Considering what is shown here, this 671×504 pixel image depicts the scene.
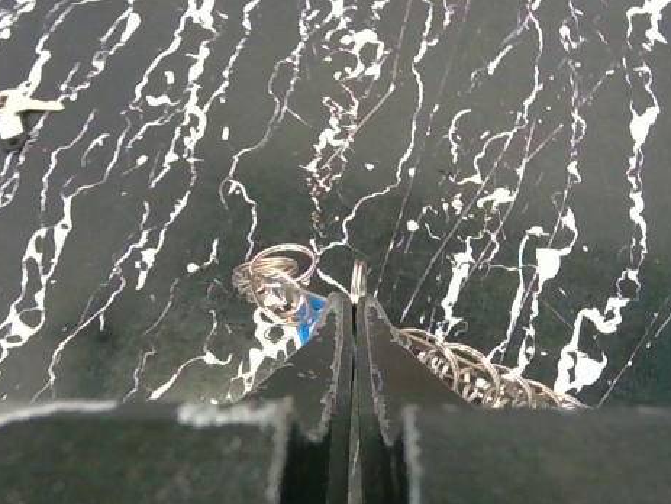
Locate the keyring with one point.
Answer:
(358, 271)

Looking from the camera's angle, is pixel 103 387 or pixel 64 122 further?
pixel 64 122

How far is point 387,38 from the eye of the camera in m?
0.388

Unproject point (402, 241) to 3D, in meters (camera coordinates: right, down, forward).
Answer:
(0.040, -0.007, 0.334)

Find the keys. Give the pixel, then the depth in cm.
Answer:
[486, 378], 29.9 cm

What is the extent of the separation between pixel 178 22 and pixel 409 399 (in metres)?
0.413

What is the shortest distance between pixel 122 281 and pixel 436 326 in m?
0.193

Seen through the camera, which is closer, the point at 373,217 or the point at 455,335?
the point at 455,335

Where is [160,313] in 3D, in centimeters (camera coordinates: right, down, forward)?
(-10.4, 3.7, 34.3)

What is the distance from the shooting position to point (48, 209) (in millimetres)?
383

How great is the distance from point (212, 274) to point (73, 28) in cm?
24.5

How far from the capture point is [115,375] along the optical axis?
334 mm

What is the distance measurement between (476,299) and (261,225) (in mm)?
137

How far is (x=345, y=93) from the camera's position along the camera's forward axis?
0.377 meters

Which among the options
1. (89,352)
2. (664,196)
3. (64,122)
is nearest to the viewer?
(664,196)

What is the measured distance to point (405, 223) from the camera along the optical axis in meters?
0.338

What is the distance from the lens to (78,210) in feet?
1.243

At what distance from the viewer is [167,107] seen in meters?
0.397

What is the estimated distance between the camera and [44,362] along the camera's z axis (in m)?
0.345
